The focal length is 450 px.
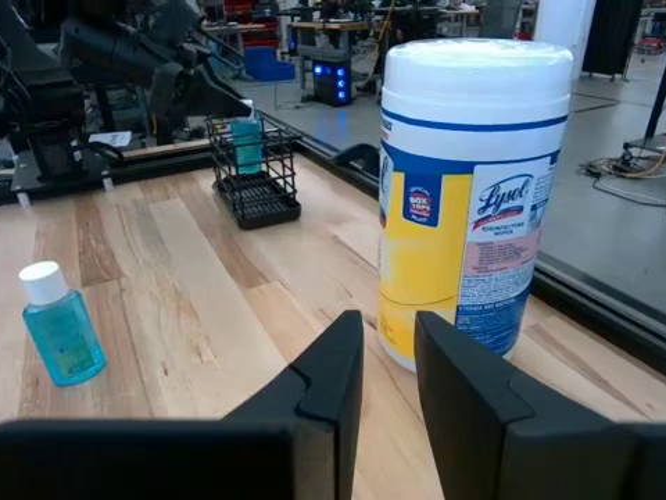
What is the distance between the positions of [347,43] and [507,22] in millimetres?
1661

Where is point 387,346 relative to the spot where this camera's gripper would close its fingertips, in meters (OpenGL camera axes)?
(0.027, -0.053, -0.221)

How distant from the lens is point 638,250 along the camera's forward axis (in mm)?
2198

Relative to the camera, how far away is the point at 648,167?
321.2 centimetres

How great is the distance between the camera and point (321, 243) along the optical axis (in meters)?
0.503

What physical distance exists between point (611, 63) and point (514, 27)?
966 mm

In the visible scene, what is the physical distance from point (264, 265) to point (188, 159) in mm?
357

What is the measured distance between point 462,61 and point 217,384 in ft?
0.852

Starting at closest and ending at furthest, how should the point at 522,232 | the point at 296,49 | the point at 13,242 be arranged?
the point at 522,232
the point at 13,242
the point at 296,49

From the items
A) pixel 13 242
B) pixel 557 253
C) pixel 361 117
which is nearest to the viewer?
pixel 13 242

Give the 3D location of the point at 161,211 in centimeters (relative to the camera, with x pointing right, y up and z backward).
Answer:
(-22.4, 5.0, -59.4)

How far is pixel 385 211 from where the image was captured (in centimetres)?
28.4

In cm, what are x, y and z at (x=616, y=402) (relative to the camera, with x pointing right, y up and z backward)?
(19.1, -10.2, -29.3)

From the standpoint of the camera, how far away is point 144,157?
74.0cm

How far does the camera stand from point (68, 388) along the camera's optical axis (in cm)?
32.3

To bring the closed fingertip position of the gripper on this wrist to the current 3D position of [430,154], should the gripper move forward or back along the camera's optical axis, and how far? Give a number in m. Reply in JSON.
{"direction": "forward", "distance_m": 0.132}

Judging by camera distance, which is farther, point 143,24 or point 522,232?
point 143,24

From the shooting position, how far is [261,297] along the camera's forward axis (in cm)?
41.4

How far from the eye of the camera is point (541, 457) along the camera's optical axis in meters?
0.048

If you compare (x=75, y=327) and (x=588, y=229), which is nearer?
(x=75, y=327)

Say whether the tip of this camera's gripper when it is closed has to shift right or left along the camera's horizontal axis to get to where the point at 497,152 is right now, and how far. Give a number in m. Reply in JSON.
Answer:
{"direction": "right", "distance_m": 0.071}

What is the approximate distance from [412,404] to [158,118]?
374 millimetres

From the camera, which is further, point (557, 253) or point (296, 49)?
point (296, 49)

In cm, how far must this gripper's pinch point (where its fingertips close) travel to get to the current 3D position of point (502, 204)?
16.3

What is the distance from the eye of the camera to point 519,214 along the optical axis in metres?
0.247

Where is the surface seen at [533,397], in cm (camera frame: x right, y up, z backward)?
(2.8, -2.1, -6.2)

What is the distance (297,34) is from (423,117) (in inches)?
217.93
